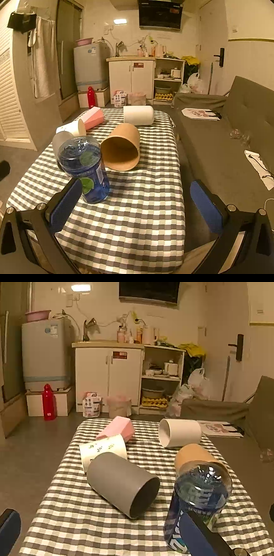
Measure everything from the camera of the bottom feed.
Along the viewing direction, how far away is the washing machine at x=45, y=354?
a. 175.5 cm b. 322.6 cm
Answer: a. 175.5 cm
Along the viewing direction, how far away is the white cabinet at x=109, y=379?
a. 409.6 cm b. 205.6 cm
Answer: b. 205.6 cm
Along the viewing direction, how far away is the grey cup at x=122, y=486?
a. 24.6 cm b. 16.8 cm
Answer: a. 24.6 cm
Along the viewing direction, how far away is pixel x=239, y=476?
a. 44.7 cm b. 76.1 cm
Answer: b. 76.1 cm
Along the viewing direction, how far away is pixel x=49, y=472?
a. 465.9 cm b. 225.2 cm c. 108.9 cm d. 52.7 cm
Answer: c. 108.9 cm
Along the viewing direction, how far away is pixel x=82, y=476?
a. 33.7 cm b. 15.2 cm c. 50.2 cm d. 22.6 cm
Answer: a. 33.7 cm
